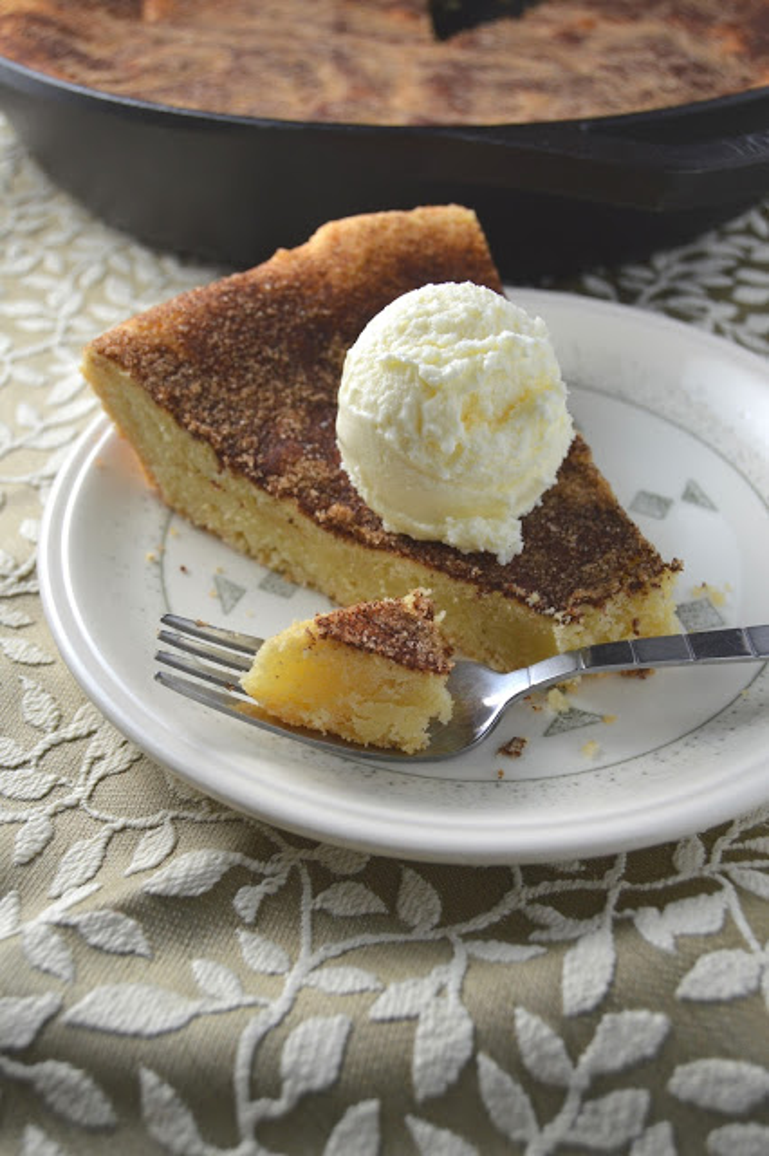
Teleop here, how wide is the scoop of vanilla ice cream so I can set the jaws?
0.046 m
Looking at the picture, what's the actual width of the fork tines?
0.019 m
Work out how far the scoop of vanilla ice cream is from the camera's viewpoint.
0.328 m
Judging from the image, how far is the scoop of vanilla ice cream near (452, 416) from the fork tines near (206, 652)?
0.067 m
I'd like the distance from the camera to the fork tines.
0.326 m
